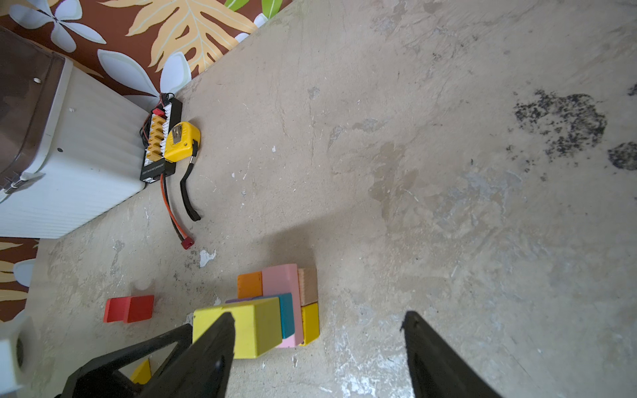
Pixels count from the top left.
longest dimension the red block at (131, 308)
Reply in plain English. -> 6.6 centimetres, roughly.
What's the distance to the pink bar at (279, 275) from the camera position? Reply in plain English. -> 19.5 centimetres from the camera.
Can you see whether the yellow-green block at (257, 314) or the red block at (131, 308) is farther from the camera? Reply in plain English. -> It's the red block.
